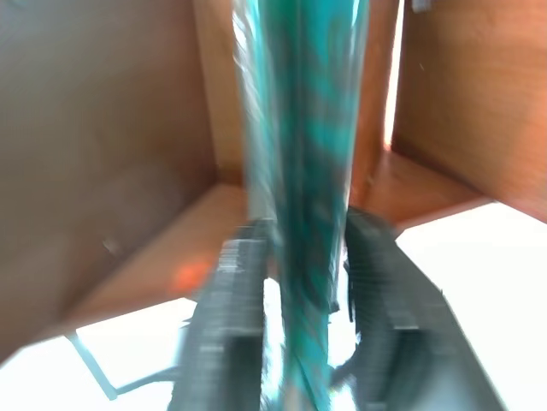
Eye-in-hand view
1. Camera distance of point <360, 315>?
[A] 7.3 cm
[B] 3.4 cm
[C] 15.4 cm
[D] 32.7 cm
A
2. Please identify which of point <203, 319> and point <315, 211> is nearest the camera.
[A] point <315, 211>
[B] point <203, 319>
B
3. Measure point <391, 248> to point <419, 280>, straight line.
1.0 cm
